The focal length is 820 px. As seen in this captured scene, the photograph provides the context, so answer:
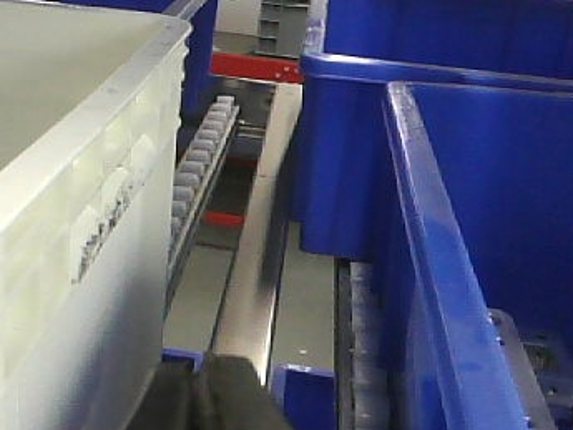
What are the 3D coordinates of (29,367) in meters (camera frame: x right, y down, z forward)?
(-0.074, 0.044, 0.232)

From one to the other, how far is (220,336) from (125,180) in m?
0.237

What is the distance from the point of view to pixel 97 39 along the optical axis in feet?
1.359

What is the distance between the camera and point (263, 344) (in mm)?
529

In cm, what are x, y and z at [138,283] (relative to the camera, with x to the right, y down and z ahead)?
(-6.9, 3.2, 38.2)

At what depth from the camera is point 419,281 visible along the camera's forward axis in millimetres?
345

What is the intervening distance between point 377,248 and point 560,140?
15.6cm

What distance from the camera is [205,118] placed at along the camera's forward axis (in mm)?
1014

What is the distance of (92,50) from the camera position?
0.416m

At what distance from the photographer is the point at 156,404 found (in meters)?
0.103

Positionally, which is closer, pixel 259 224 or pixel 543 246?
pixel 543 246

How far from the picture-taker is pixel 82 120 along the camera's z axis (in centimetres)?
26.1

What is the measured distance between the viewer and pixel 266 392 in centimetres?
11.0

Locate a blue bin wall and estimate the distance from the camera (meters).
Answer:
(450, 376), 0.272 meters

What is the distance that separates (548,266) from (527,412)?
0.695 feet

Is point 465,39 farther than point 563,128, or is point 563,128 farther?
point 465,39

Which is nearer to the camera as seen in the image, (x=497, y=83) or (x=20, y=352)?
(x=20, y=352)

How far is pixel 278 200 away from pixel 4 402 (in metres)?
0.551
